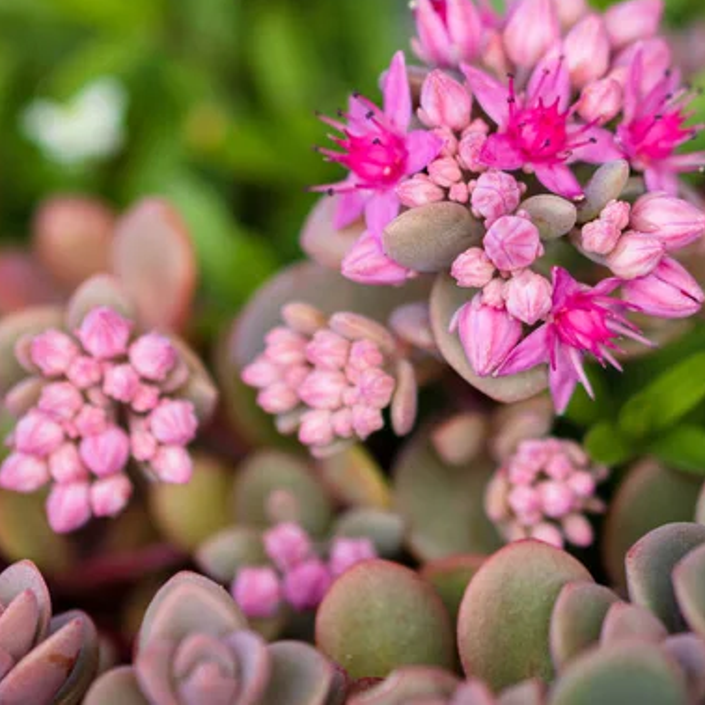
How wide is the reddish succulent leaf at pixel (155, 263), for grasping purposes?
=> About 0.9 centimeters, judging by the image.
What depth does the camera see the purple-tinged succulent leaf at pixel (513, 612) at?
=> Close to 15.8 centimeters.
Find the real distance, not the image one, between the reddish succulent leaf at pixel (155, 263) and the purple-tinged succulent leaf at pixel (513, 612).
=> Roughly 5.5 centimeters.
